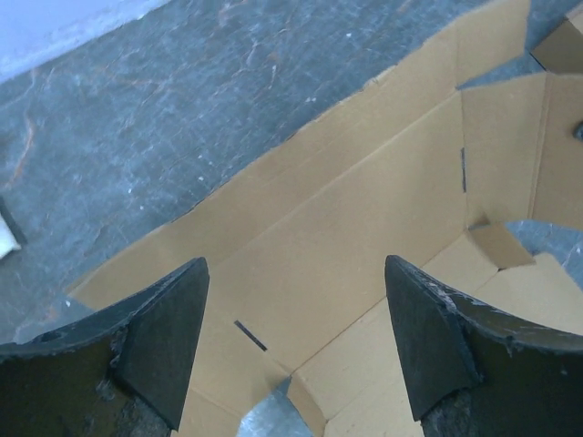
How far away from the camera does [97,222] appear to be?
386 millimetres

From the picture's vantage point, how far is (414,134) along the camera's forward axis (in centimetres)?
29.1

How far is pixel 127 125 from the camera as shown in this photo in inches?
16.17

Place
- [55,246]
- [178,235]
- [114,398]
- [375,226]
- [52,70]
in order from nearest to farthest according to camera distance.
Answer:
1. [114,398]
2. [178,235]
3. [375,226]
4. [55,246]
5. [52,70]

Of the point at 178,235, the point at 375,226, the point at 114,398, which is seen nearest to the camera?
the point at 114,398

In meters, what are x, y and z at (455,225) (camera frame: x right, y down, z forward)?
(0.179, 0.008, 0.400)

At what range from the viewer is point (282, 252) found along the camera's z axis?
11.12 inches

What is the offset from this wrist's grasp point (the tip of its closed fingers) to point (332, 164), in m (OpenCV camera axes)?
(0.029, -0.059, 0.113)

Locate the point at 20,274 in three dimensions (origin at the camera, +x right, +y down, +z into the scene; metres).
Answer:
(-0.290, 0.059, 0.368)

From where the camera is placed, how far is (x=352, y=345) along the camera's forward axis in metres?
0.382

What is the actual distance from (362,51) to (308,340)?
362mm

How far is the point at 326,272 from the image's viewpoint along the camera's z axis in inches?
12.76

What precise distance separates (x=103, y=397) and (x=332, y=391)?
1.128 ft

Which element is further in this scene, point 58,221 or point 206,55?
point 206,55

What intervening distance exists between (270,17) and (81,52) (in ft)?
0.771

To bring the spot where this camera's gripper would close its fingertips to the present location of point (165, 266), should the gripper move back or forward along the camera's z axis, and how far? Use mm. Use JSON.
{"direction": "forward", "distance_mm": 77}

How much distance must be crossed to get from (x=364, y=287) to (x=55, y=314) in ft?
1.055

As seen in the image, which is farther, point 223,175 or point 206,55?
point 206,55

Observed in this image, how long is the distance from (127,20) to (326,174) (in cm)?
35.8

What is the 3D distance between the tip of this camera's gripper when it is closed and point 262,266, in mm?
134

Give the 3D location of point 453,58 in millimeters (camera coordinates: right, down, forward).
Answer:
(118, -121, 266)

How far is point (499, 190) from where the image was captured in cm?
36.3

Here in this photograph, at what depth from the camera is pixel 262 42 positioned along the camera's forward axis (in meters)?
0.448

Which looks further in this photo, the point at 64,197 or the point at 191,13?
the point at 191,13

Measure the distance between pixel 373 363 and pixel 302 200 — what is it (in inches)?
8.62

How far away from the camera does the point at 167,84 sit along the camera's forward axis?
1.394ft

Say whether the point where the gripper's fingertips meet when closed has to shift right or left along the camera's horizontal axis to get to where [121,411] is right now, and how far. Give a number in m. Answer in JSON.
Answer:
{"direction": "left", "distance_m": 0.035}
